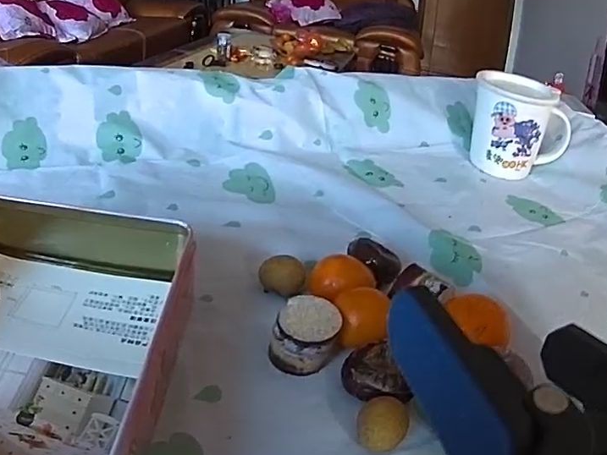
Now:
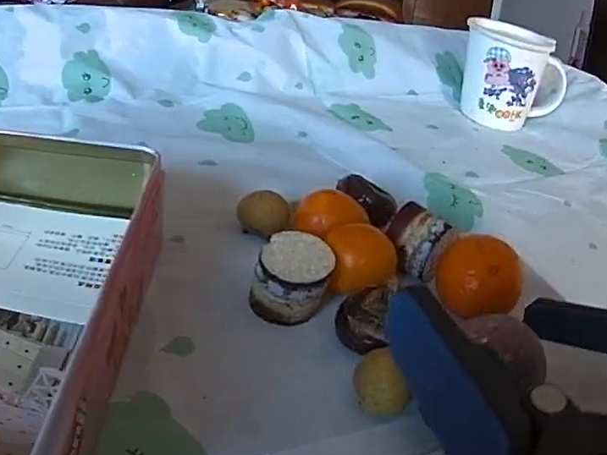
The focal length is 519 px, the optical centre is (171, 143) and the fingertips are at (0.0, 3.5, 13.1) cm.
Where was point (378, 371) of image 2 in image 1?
[375, 416]
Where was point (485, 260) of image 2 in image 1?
[474, 318]
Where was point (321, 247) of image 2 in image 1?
[330, 310]
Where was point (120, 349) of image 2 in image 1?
[160, 399]
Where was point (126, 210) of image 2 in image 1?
[161, 273]
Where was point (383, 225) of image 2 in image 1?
[387, 286]
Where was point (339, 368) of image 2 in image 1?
[344, 413]
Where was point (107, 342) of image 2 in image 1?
[151, 395]
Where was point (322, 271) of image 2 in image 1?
[330, 332]
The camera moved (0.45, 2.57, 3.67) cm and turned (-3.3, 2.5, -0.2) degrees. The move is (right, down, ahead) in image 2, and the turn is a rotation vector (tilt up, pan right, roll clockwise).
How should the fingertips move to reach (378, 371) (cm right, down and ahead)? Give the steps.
In image 1: (375, 416)
Lens distortion: too large to triangulate
Depth ~ 16.7 cm
Right of the camera ~ 7.6 cm
Down from the camera ~ 8.4 cm
Offset = (right, down, depth) - fingertips = (7.6, 8.4, 16.7) - (0.0, 3.5, 13.1) = (7.6, 4.9, 3.6) cm
Would closing now pinch that exact spot? no
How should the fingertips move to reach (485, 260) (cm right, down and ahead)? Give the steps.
In image 1: (474, 318)
Lens distortion: too large to triangulate
Depth ~ 20.6 cm
Right of the camera ~ 14.7 cm
Down from the camera ~ 5.5 cm
Offset = (right, down, depth) - fingertips = (14.7, 5.5, 20.6) - (0.0, 3.5, 13.1) = (14.7, 2.0, 7.5) cm
Would closing now pinch that exact spot? no
